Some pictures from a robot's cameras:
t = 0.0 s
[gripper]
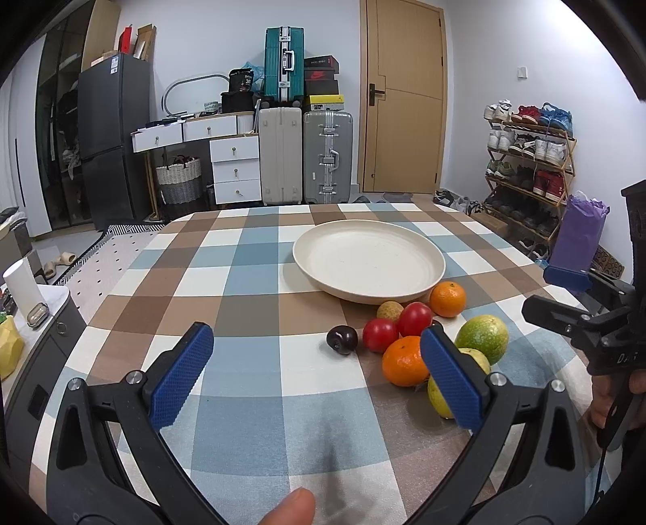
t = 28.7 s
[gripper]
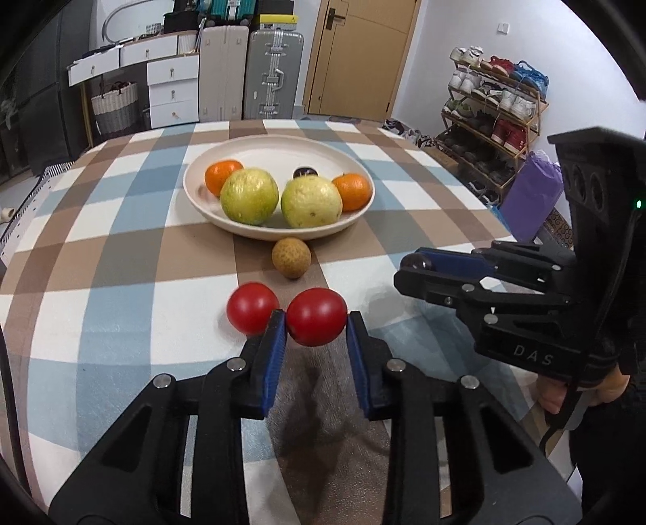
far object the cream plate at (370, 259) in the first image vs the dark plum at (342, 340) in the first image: The cream plate
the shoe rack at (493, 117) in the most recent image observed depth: 107.8 cm
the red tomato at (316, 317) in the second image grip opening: 2.9 cm
